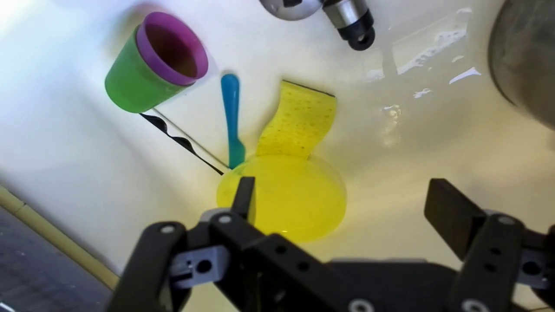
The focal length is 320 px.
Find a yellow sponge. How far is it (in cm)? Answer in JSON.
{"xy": [298, 118], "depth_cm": 38.7}
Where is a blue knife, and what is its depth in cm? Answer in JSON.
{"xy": [231, 117], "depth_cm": 41.5}
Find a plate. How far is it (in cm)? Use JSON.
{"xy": [298, 199], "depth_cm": 46.6}
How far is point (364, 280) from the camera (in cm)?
8.8
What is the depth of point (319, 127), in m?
0.390
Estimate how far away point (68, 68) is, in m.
0.361
